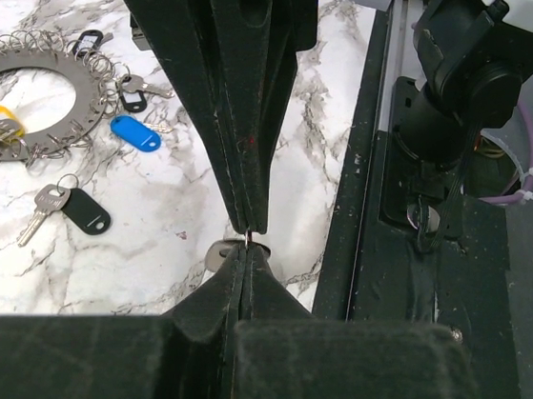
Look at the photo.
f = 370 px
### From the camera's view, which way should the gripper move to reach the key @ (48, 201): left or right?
Left

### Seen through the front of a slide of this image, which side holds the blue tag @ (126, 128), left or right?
Left

